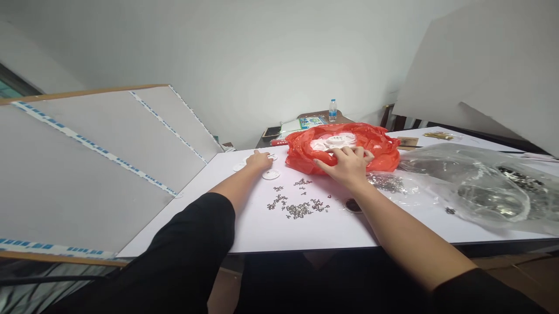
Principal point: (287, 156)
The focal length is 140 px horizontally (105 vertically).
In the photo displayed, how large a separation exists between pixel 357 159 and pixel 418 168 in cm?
25.7

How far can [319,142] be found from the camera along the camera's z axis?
1.933ft

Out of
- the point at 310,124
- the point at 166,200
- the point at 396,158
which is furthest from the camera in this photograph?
the point at 310,124

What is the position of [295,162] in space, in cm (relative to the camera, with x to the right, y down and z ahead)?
(3.1, 3.1, 53.0)

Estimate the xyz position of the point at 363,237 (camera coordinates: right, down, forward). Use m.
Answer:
(0.160, 0.227, 0.290)

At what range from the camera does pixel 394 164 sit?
1.390ft

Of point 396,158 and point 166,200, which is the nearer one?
point 396,158

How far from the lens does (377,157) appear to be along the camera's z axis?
1.328 ft

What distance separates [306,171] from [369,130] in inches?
13.55

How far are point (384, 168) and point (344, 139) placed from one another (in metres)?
0.198

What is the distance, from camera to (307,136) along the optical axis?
49.0cm

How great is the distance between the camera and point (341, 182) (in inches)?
12.42

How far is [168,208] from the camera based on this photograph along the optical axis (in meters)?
0.484

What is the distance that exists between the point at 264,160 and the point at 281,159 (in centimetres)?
13.8

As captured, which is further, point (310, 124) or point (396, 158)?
point (310, 124)

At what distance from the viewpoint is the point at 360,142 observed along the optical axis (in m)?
0.469

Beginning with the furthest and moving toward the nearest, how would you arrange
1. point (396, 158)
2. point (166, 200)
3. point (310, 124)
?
point (310, 124), point (166, 200), point (396, 158)

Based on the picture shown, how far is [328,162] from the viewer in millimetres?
349

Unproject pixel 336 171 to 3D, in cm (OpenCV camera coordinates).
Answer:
(11.7, 4.7, 32.5)

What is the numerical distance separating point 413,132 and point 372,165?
1.688 feet

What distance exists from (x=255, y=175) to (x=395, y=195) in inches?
15.76

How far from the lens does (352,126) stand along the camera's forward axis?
64.2 cm
